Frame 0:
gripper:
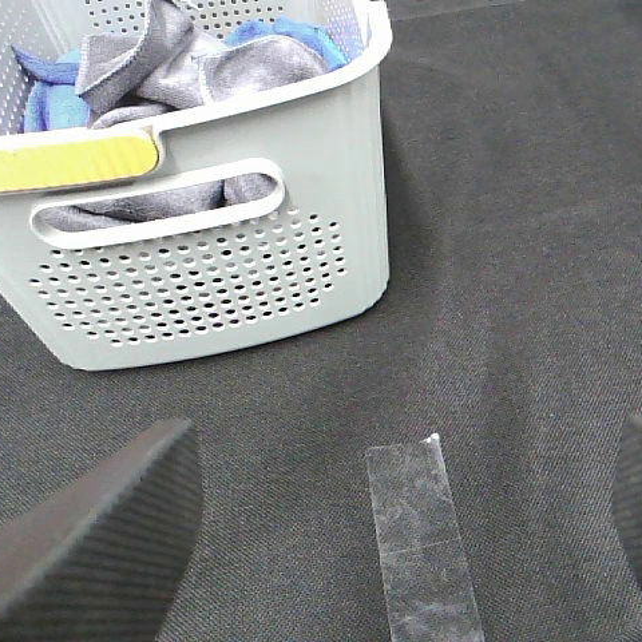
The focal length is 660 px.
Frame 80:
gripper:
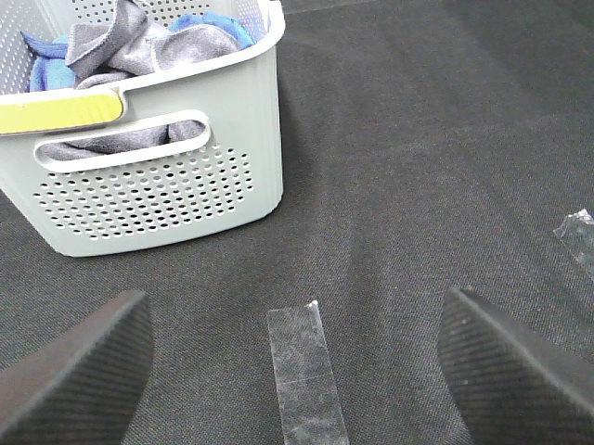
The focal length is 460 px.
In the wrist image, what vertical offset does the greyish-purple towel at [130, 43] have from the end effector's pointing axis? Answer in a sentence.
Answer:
In the wrist view, the vertical jog that puts the tool tip in line with the greyish-purple towel at [130, 43] is 58mm up.
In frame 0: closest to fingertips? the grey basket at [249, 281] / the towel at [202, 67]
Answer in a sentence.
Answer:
Of the grey basket at [249, 281] and the towel at [202, 67], the one closer to the gripper's fingertips is the grey basket.
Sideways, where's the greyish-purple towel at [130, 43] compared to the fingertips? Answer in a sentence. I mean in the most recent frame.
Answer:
In the left-right direction, the greyish-purple towel at [130, 43] is displaced from the claw by 155mm left.
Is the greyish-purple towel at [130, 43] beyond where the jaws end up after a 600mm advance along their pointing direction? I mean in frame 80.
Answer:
No
